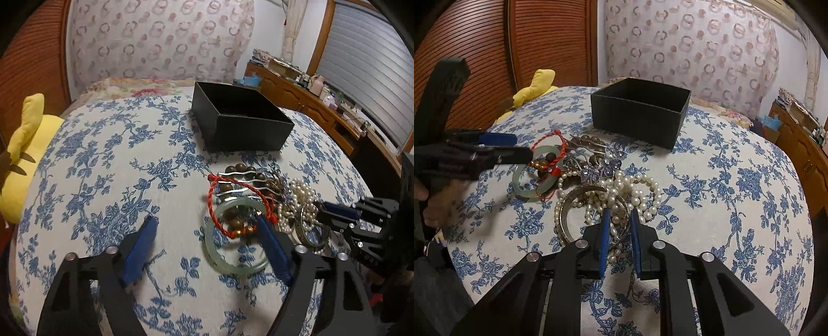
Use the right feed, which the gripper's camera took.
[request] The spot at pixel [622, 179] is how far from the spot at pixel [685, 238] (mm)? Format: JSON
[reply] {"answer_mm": 83}
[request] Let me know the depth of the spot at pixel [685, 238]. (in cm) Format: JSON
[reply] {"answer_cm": 12.6}
